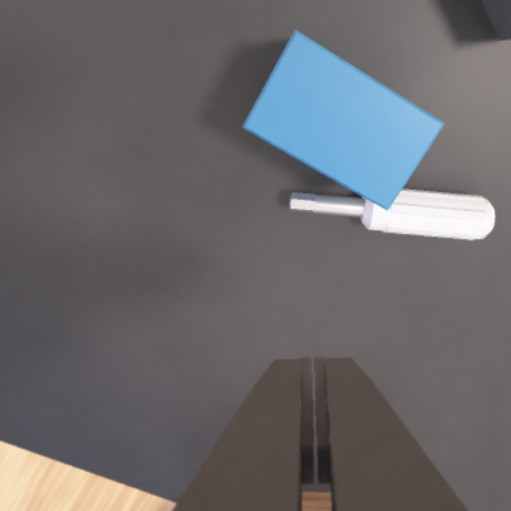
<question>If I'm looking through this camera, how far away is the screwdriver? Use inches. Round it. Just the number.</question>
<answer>8</answer>
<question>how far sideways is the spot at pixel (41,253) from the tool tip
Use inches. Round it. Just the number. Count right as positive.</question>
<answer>-5</answer>
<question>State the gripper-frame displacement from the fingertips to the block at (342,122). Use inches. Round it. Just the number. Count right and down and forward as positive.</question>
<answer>[0, -2, 2]</answer>
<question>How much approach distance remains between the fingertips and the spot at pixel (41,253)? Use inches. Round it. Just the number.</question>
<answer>4</answer>
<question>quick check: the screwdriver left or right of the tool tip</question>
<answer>right</answer>
